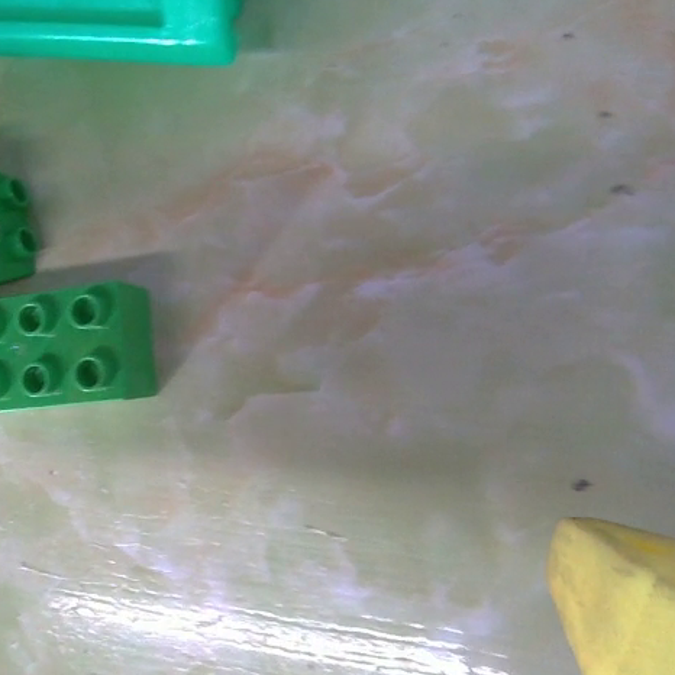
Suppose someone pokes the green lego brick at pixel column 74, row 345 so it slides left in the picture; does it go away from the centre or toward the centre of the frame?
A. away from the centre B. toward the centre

A

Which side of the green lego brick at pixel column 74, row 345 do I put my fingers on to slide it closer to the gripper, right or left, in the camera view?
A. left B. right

A

